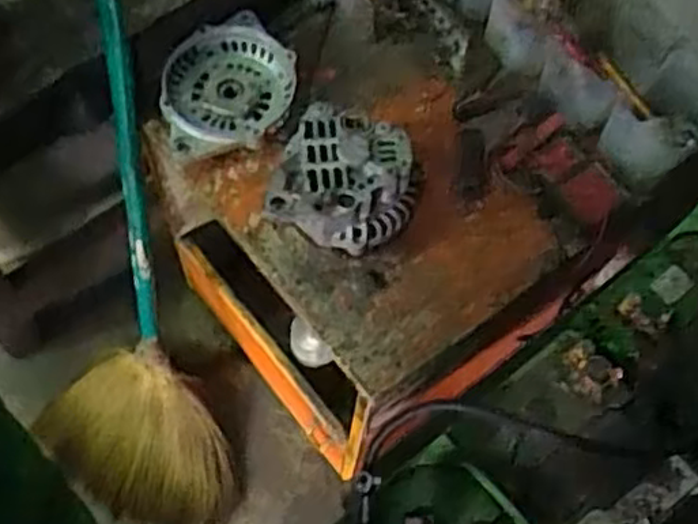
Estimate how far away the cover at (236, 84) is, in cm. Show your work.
Endpoints: (240, 12), (240, 147)
True size ≈ 14.5 cm
Size in the image = 147 - 12 = 135 px
Focal length ≈ 850 px
Depth = focal length * true size / size in the image = 850 * 14.5 / 135 = 91.3 cm
